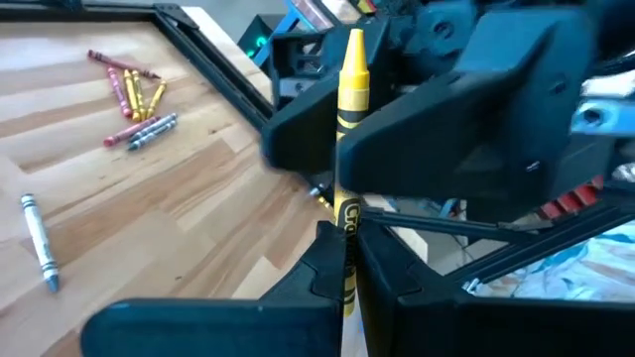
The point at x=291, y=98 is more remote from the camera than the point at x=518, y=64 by 87 millimetres.
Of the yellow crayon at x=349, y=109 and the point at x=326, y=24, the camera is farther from the point at x=326, y=24.
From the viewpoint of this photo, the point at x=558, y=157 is 96 millimetres away.
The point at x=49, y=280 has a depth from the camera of 258 millimetres.
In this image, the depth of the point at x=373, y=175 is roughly 74 millimetres.
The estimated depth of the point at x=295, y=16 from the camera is 1511 millimetres.
